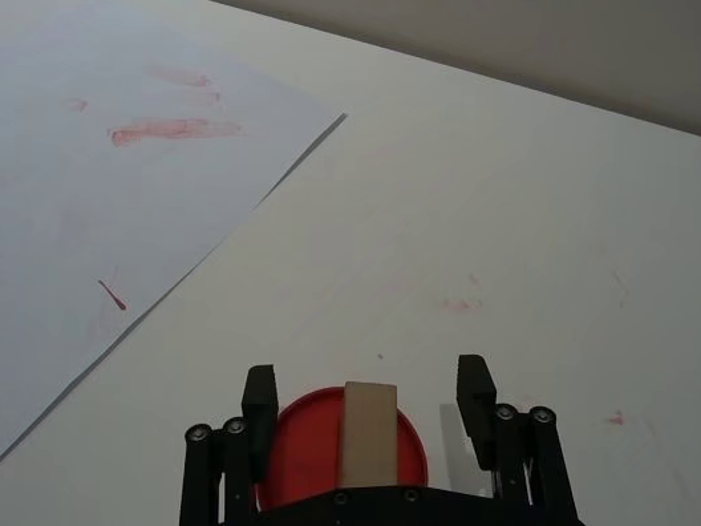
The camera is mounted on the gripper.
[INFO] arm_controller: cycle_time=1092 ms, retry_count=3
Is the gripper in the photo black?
Yes, the gripper is black.
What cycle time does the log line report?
The log line reports a cycle time of 1092 ms.
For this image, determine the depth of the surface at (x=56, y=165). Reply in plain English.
From the viewpoint of this photo, the surface at (x=56, y=165) is 11.5 inches away.
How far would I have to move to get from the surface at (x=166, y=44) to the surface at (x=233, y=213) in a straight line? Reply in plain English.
distance from the surface at (x=166, y=44) to the surface at (x=233, y=213) is roughly 6.1 inches
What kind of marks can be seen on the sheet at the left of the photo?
It has reddish smears and streaks on it.
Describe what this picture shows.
A black gripper is open over a white surface, around a round red object with a tan block on it, with a red-smeared white sheet of paper lying to the left.
